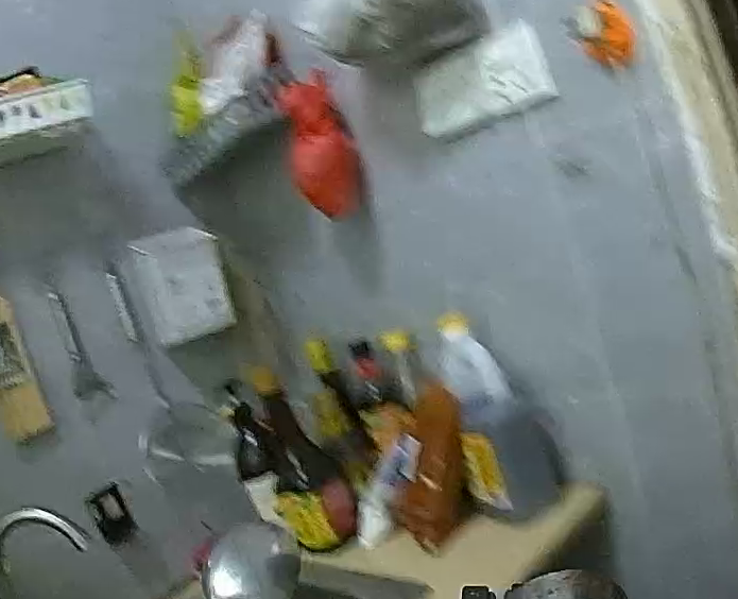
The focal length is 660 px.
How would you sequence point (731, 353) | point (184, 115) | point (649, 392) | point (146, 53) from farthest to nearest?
point (146, 53) > point (184, 115) > point (649, 392) > point (731, 353)

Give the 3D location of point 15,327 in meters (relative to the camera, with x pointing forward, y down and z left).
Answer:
(0.842, 0.014, 0.509)

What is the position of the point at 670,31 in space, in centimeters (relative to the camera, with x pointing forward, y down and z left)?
(55.7, -27.9, -27.6)

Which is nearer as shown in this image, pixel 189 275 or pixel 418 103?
pixel 418 103

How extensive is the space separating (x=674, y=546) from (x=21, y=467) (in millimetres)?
881

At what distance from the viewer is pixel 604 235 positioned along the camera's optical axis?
65.9 cm

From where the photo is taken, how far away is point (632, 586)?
74.6 cm

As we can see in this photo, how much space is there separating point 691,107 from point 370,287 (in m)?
0.52

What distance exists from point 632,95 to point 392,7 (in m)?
0.27

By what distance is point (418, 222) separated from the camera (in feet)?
2.76

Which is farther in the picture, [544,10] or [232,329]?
[232,329]

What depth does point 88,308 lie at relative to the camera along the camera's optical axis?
92.5 centimetres

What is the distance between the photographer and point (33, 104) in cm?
79.9

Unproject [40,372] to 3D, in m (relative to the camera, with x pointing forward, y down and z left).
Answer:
(0.858, 0.080, 0.477)

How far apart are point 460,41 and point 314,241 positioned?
0.41m

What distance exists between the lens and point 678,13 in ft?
1.80

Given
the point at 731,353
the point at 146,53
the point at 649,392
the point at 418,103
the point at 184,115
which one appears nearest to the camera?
the point at 731,353

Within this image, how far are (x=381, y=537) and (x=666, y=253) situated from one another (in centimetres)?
51.1

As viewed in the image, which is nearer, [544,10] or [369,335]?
[544,10]

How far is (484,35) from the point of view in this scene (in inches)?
27.01

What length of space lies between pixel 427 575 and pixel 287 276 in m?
0.55

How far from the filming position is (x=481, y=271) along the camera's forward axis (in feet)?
2.60

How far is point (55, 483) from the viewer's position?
83.7 cm
